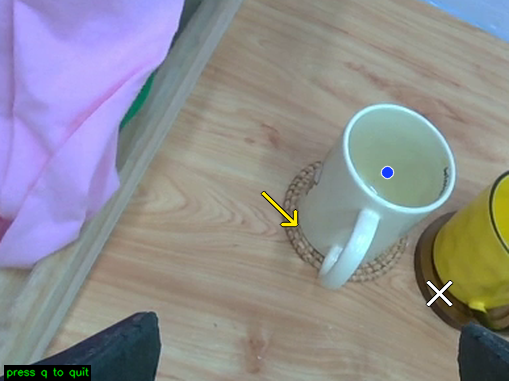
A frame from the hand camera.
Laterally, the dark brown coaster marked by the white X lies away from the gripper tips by 4 inches right.
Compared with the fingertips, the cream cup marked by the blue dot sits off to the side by 2 inches right.
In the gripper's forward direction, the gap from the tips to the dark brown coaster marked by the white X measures 7 inches.
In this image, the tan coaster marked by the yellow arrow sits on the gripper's left.
